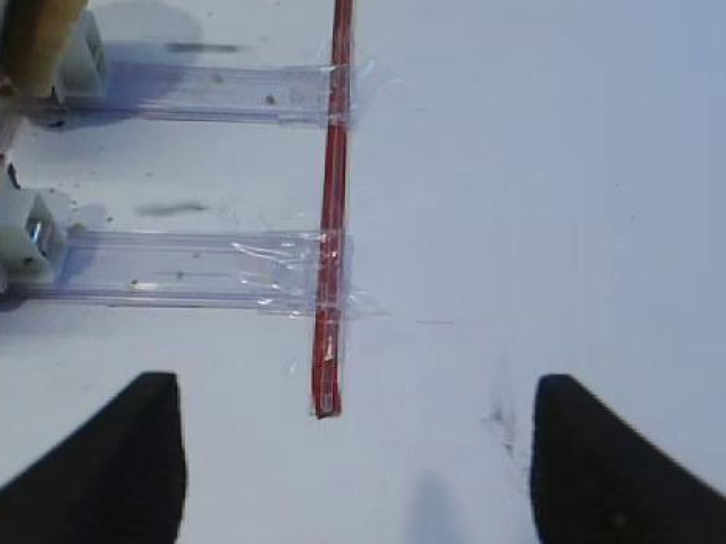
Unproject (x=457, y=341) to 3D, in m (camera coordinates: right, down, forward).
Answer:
(0.040, 0.029, 0.321)

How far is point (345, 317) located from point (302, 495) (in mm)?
75

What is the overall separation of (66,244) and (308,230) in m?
0.106

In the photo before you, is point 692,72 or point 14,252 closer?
point 14,252

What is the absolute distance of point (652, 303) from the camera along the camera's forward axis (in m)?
0.334

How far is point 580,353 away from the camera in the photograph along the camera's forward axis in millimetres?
320

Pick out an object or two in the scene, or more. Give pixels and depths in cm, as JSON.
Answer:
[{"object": "thin red rod", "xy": [335, 137], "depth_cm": 38.0}]

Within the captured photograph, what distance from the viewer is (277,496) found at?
28.5cm

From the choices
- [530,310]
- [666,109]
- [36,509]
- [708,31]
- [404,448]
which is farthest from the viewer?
[708,31]

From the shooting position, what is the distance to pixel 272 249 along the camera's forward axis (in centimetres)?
34.3

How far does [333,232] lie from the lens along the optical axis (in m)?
0.349

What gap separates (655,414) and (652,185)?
0.119 m

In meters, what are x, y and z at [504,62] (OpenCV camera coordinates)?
(0.078, -0.115, 0.413)

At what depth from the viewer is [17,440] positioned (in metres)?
0.293

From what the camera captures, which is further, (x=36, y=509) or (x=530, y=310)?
(x=530, y=310)

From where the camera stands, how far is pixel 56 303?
324 millimetres

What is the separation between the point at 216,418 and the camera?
30.0cm

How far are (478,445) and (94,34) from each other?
0.842ft
